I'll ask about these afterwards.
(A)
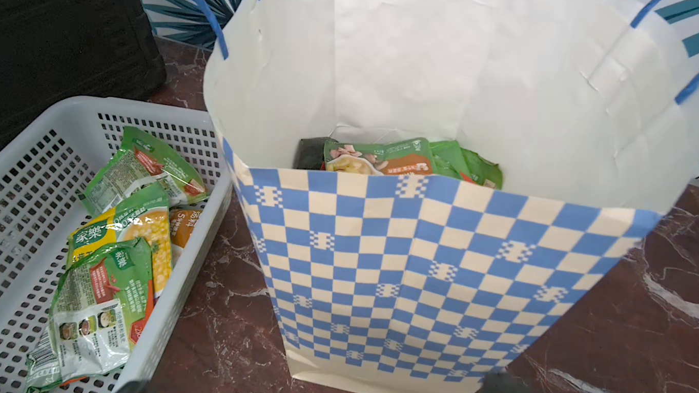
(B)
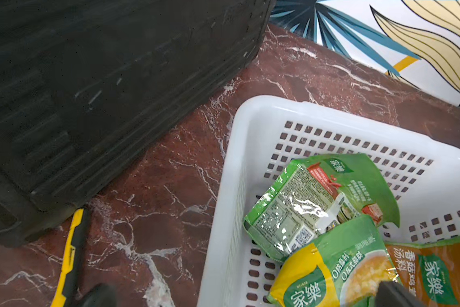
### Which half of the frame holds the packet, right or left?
right

